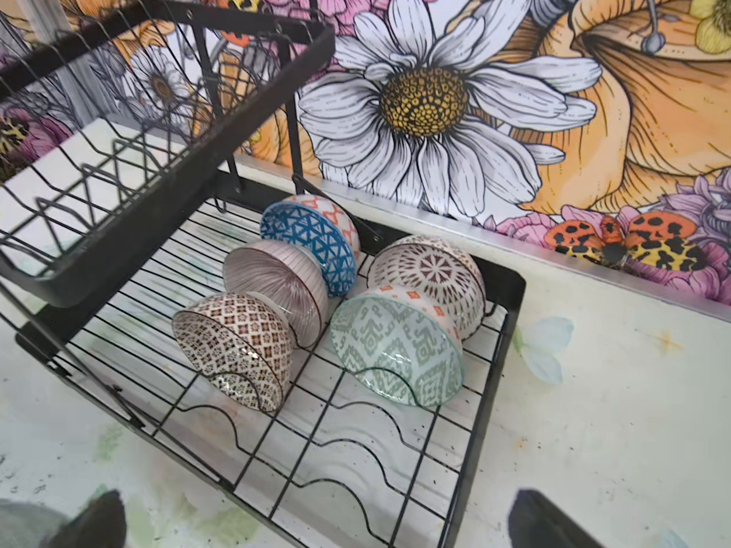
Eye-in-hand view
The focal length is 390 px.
Suppose you stand behind the camera facing the same way. Which shoulder, left or right, is the dish rack at <110, 230> closer to?
=> left
If you ran np.flipud on the photo, which side would the dish rack at <110, 230> appear on, left or right?
=> left
